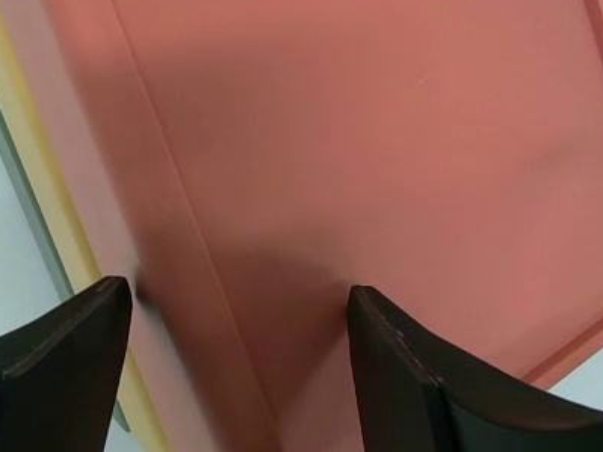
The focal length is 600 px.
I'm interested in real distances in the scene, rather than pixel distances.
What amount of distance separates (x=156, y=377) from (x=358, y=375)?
56mm

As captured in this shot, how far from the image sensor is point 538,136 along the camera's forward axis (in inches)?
7.17

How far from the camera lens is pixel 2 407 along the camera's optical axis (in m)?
0.07

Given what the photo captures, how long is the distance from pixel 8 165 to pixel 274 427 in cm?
23.5

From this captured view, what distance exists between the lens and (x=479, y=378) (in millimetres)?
88

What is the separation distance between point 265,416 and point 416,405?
55mm

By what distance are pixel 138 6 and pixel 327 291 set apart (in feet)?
0.25

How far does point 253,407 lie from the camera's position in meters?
0.13

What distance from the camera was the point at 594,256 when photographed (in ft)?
0.64

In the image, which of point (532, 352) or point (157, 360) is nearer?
point (157, 360)

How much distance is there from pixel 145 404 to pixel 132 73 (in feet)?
0.35

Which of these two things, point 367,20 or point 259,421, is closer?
point 259,421

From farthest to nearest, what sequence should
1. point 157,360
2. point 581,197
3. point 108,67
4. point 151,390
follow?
point 581,197, point 151,390, point 157,360, point 108,67

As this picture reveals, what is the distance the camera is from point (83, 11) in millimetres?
113

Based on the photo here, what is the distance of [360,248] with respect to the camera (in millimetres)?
148

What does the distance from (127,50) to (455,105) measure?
3.58 inches

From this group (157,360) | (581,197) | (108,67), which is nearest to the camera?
(108,67)

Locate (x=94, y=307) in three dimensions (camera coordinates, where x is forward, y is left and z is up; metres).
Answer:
(0.119, 0.043, -0.017)

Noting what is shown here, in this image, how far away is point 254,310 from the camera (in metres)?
0.13

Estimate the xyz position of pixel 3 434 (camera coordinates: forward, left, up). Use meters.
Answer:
(0.075, 0.039, -0.028)

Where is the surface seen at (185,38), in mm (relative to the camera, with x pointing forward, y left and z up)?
(126, 25, 40)

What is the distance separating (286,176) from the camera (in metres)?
0.14

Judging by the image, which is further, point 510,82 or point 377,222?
point 510,82
